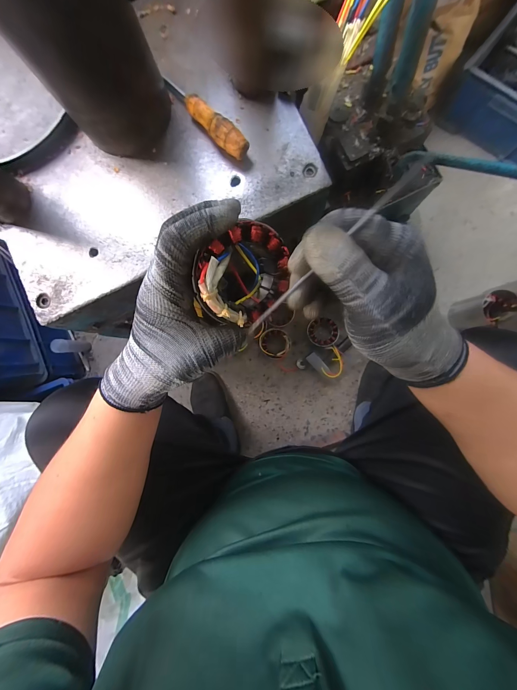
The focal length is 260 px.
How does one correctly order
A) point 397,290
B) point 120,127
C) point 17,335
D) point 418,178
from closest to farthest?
point 397,290 < point 120,127 < point 418,178 < point 17,335

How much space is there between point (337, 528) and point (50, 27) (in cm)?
53.7

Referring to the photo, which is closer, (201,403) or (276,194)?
(276,194)

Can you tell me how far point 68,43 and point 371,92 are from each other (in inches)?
16.07

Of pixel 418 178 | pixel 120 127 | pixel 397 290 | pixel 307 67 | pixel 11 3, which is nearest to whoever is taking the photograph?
pixel 397 290

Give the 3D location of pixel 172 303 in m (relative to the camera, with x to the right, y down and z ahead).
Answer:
(-0.065, -0.031, 0.195)

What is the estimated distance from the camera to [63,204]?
37.4cm

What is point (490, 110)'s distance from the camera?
26.20 inches

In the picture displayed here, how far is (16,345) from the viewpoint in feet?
2.07

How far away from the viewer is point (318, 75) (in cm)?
37.6

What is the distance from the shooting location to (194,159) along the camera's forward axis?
1.188 ft

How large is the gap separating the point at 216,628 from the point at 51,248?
48.1cm

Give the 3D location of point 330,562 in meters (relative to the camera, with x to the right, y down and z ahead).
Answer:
(0.065, 0.198, 0.235)

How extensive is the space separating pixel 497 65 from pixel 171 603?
1296 millimetres

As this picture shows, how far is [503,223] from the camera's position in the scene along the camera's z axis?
76.4 cm

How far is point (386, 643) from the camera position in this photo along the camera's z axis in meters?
0.17

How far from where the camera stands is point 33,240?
371mm

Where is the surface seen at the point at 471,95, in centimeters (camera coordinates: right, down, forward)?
(54.5, -63.6, 66.0)

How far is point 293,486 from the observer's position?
328 millimetres

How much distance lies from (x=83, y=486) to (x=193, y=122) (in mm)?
470

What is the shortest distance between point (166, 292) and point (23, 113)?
41.8 cm

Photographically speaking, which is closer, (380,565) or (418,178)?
(380,565)

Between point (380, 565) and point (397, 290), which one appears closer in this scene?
point (397, 290)
